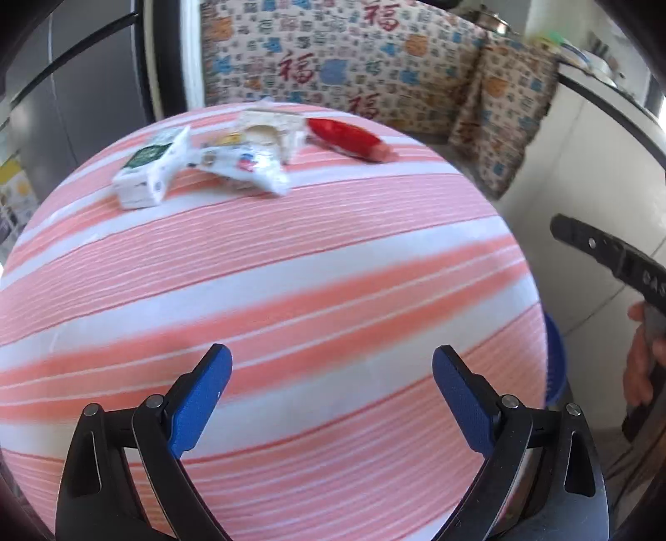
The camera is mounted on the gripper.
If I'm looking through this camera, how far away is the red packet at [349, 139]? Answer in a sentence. The picture puts the red packet at [349, 139] at a depth of 25.9 centimetres.
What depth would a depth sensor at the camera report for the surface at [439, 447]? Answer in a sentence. From the lens, the surface at [439, 447] is about 11.2 centimetres away.
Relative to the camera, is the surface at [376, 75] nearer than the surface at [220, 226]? no
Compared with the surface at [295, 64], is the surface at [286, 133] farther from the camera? no
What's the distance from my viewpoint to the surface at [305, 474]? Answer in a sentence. From the lens, the surface at [305, 474] is about 9.9 centimetres away.
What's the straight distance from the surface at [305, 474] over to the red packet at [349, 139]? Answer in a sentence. The real-world distance between the surface at [305, 474] and the red packet at [349, 139] is approximately 30.0 centimetres.
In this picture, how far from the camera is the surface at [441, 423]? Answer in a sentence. Seen from the camera, the surface at [441, 423] lies at a depth of 12.0 centimetres.
